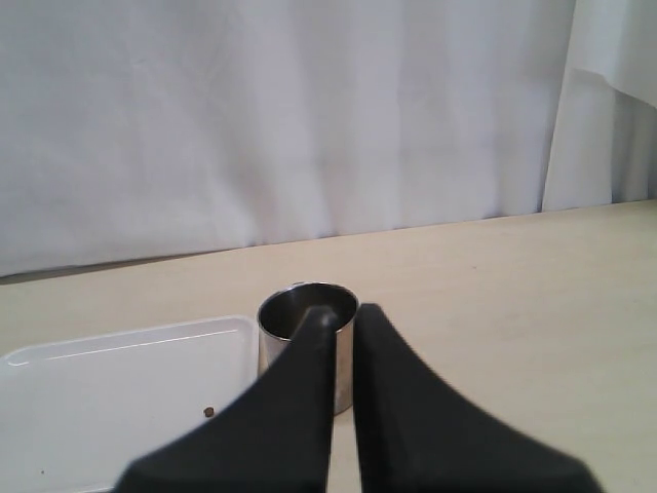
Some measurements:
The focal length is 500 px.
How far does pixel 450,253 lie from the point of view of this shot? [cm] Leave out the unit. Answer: 64.6
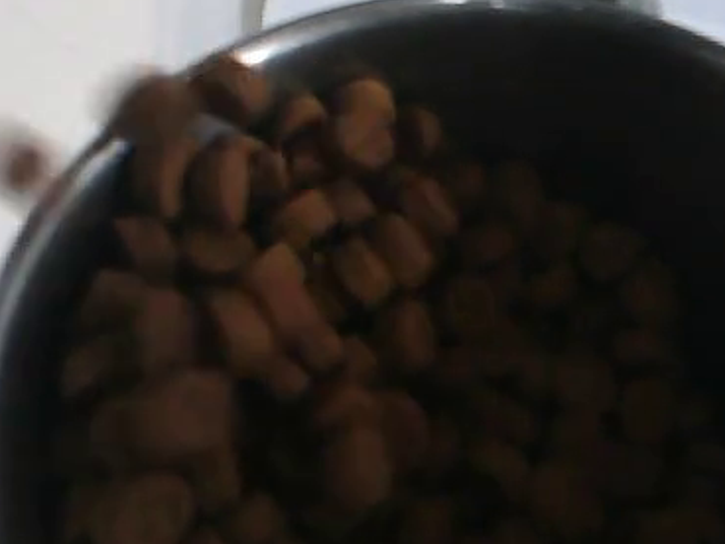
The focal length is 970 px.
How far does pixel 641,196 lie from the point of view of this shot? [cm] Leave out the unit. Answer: 10.9
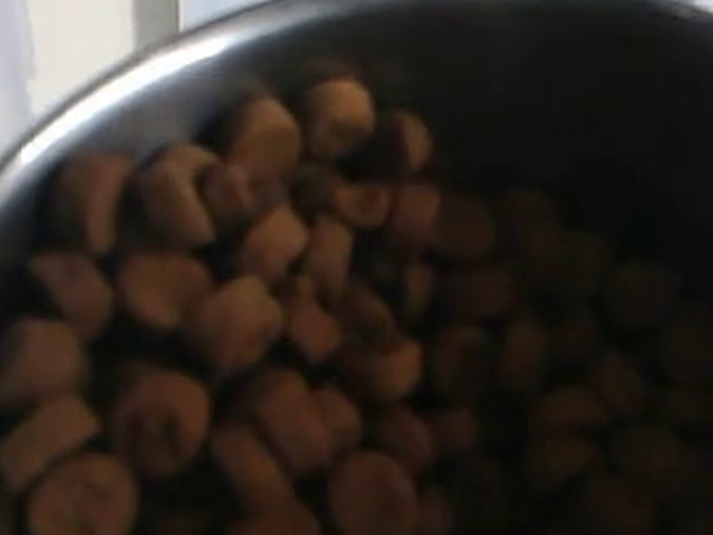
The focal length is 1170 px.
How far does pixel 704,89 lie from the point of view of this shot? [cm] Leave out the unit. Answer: 9.9
